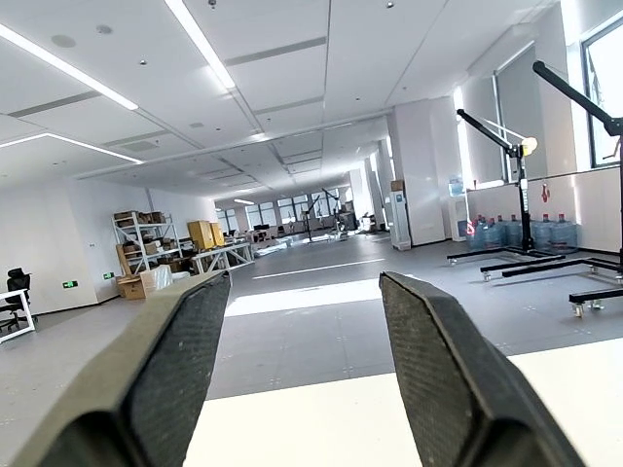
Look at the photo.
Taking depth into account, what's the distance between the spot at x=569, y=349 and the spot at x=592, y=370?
6.5 cm
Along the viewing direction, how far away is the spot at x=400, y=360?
8.6 cm
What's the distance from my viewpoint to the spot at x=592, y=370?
41.0 cm
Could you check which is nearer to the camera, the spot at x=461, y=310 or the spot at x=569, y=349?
the spot at x=461, y=310
